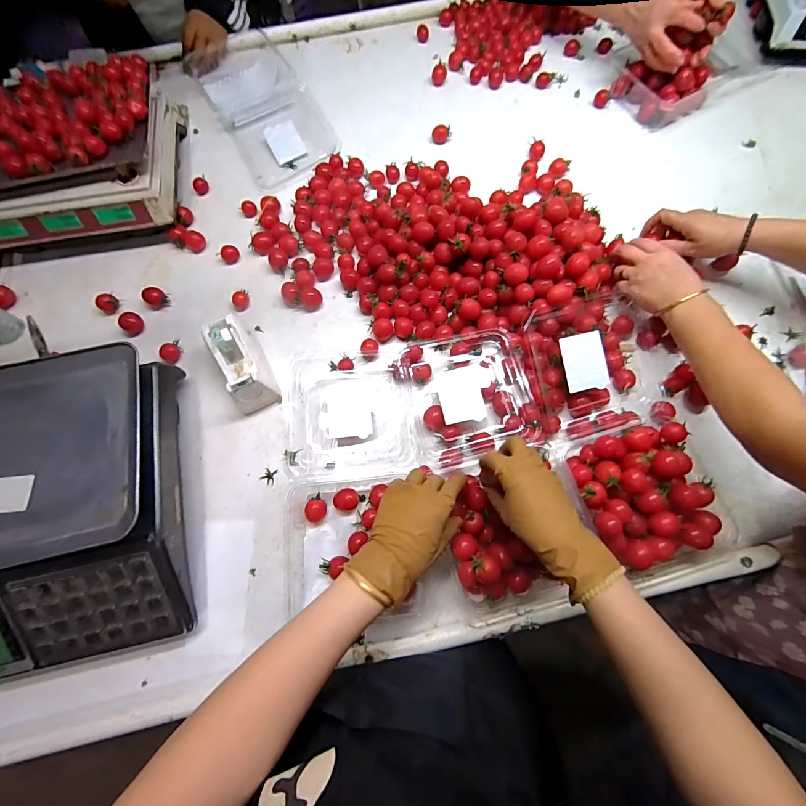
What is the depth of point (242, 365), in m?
0.517
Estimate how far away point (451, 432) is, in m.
0.473
